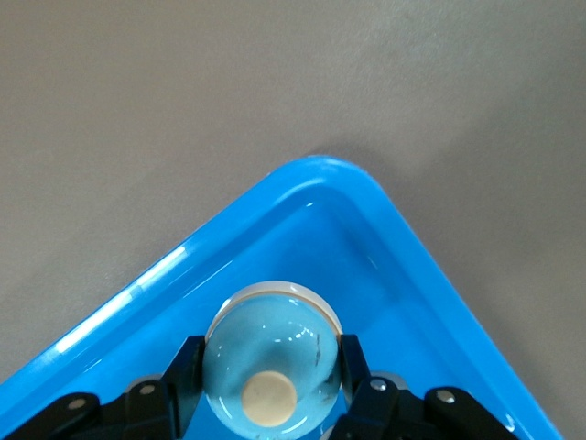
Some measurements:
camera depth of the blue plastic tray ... 200 millimeters.
